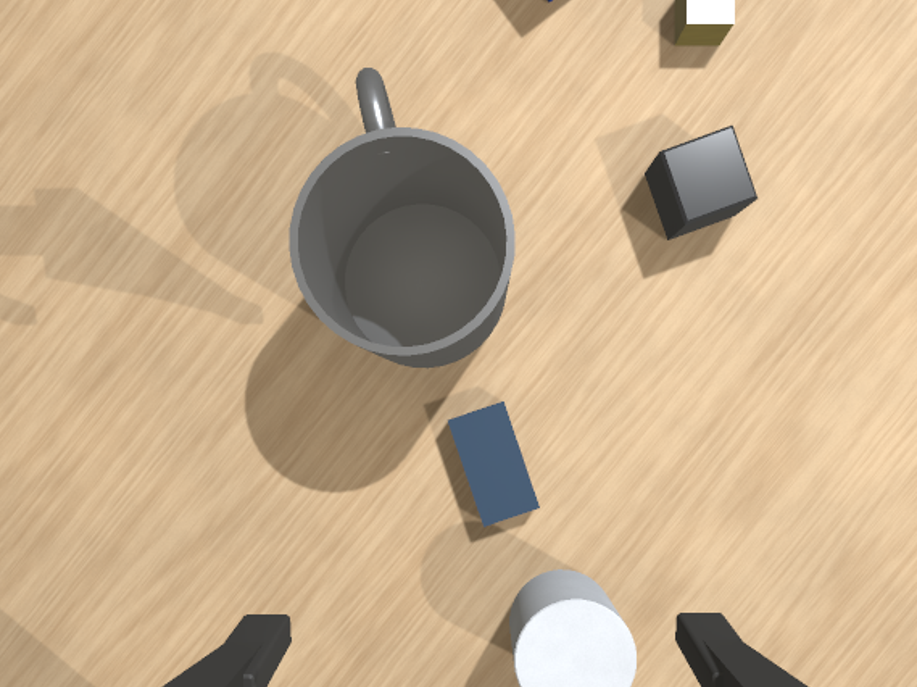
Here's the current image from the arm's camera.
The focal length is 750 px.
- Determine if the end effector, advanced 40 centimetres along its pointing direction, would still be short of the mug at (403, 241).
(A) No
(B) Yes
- A
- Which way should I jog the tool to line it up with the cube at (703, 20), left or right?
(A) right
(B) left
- A
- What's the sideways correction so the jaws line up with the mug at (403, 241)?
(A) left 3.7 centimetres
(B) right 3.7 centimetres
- A
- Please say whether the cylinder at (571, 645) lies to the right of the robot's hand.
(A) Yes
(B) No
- A
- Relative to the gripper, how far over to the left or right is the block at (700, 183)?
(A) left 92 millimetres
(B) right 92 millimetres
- B
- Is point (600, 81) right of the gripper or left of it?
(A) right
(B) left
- A
